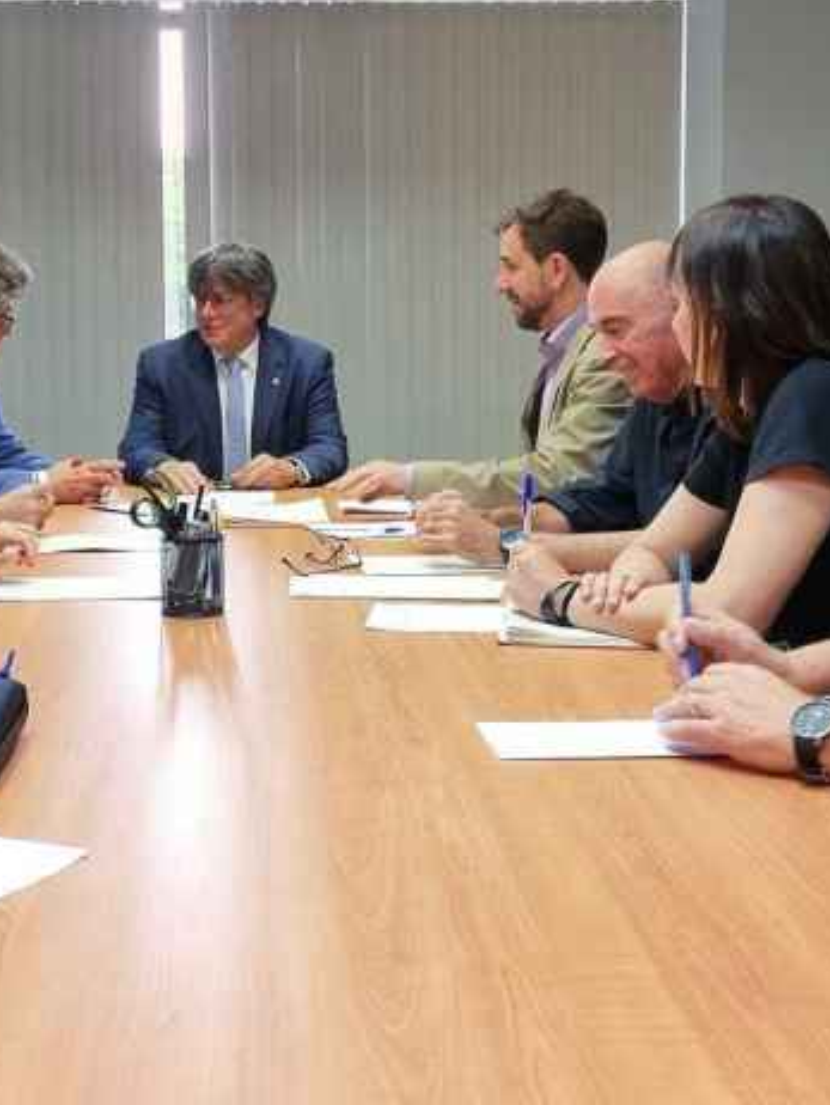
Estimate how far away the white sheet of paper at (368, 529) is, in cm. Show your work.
Edge pixels: (309, 529), (416, 526)
Actual span ≈ 21.7 cm
Span in pixels = √((416 - 309)² + (529 - 526)²) = 107 px
Focal length ≈ 1650 px
Distance from the camera = focal length · actual span / span in pixels = 1650 · 21.7 / 107 = 334.6 cm
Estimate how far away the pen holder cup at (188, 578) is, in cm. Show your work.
Edge pixels: (192, 529), (192, 618)
Actual span ≈ 13.0 cm
Span in pixels = 618 - 529 = 89 px
Distance from the camera = focal length · actual span / span in pixels = 1650 · 13.0 / 89 = 241.0 cm
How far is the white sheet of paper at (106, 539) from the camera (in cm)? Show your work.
Edge pixels: (38, 541), (161, 538)
Actual span ≈ 24.1 cm
Span in pixels = √((161 - 38)² + (541 - 538)²) = 123 px
Distance from the camera = focal length · actual span / span in pixels = 1650 · 24.1 / 123 = 323.3 cm
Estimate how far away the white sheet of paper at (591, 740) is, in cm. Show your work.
Edge pixels: (483, 742), (667, 738)
Actual span ≈ 18.4 cm
Span in pixels = √((667 - 483)² + (742 - 738)²) = 184 px
Distance from the camera = focal length · actual span / span in pixels = 1650 · 18.4 / 184 = 165.0 cm
